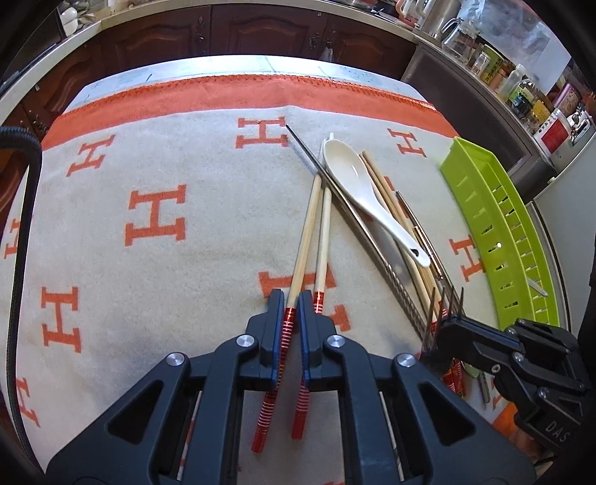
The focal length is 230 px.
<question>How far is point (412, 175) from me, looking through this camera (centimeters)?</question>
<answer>21.0</answer>
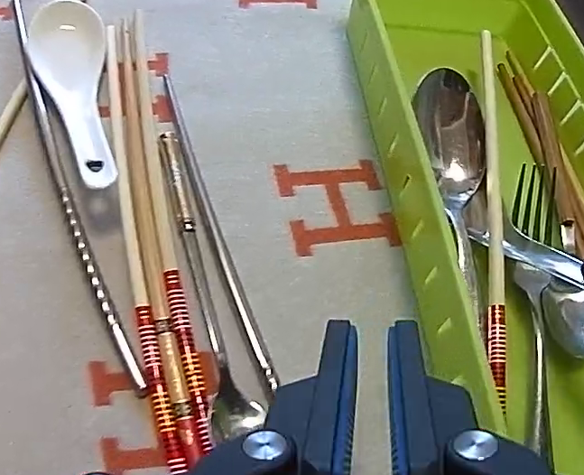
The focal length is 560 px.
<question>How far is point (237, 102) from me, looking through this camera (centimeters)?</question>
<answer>25.6</answer>
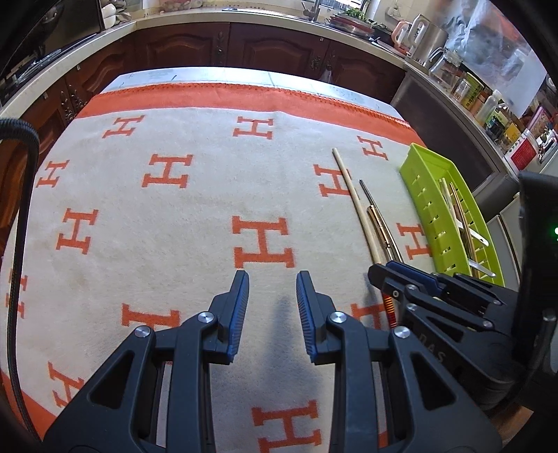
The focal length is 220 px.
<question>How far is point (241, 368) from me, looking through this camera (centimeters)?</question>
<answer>11.7</answer>
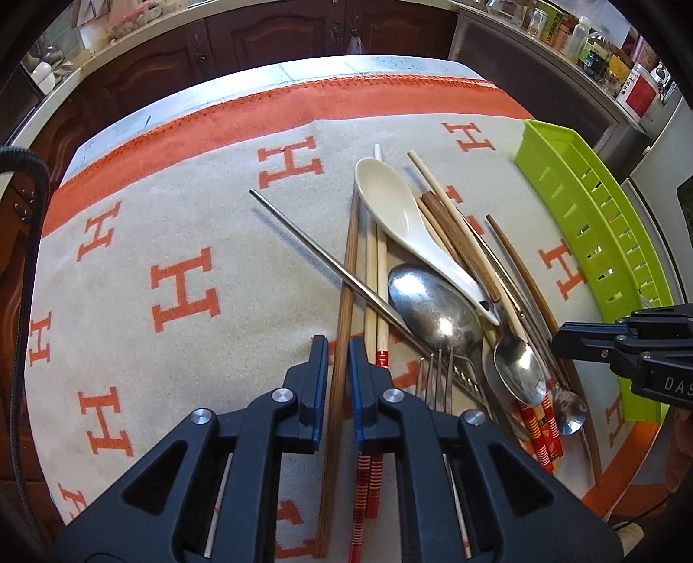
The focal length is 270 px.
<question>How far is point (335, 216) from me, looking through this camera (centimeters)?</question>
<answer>16.4</answer>
